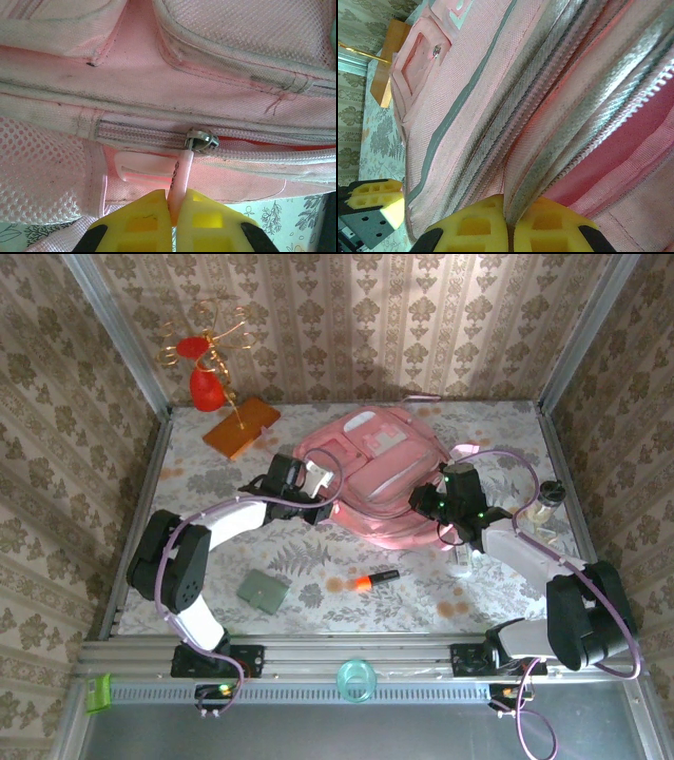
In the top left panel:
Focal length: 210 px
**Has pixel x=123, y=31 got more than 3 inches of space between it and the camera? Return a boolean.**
True

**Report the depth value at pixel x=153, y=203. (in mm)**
Roughly 79 millimetres from the viewpoint.

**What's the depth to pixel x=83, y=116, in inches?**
Approximately 4.1 inches.

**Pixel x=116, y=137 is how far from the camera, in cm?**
Close to 10.7 centimetres.

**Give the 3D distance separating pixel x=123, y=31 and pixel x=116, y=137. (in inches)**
It's about 2.3 inches.

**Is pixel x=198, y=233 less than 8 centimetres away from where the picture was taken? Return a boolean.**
True

